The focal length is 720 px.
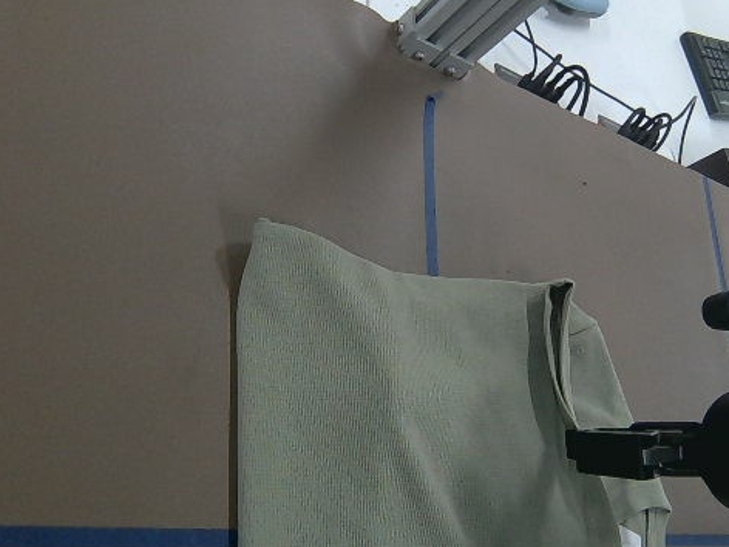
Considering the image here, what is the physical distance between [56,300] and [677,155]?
2.884 feet

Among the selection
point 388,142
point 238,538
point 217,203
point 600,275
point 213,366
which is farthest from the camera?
point 600,275

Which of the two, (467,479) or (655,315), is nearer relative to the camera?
(467,479)

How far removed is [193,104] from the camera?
1.539 feet

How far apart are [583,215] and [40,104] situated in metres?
0.454

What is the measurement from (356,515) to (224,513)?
0.266ft

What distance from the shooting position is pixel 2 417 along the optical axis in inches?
13.77

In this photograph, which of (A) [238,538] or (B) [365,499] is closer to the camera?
(A) [238,538]

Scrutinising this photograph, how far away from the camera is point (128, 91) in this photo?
447 mm

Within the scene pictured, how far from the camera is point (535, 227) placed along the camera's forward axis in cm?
61.3

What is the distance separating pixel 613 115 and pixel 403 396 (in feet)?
1.977

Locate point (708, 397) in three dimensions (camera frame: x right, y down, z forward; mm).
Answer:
(332, 120, 671)

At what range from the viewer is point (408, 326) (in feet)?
1.640

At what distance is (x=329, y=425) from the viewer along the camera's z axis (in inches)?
17.30

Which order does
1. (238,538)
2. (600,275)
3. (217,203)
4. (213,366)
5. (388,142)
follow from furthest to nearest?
1. (600,275)
2. (388,142)
3. (217,203)
4. (213,366)
5. (238,538)

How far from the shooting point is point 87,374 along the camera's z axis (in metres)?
0.377

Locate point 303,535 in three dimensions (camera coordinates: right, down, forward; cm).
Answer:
(-3.4, 14.8, 40.5)

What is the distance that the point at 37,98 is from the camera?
1.362 feet

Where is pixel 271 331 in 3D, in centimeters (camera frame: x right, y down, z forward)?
(-5.6, 3.5, 43.9)

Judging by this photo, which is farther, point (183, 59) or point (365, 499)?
point (183, 59)

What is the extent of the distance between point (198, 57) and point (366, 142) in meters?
0.130

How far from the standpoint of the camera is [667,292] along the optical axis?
2.267ft
